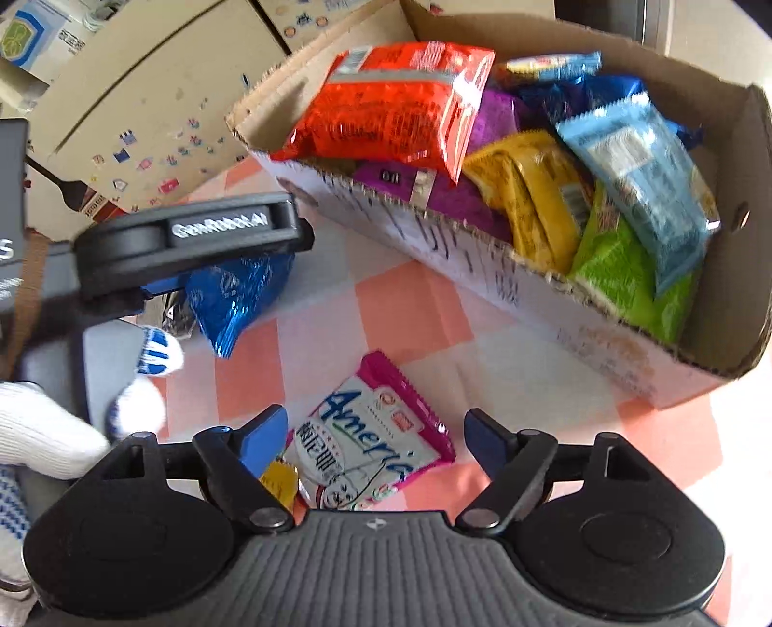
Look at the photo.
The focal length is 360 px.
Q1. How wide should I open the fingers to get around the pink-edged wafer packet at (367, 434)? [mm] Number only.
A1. 68

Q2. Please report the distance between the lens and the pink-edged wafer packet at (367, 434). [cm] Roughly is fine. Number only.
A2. 16

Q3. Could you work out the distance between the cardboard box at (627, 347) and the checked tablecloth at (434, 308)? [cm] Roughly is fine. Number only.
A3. 10

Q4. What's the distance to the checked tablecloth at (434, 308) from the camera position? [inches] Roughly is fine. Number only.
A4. 7

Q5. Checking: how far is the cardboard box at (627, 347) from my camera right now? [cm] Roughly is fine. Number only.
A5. 10

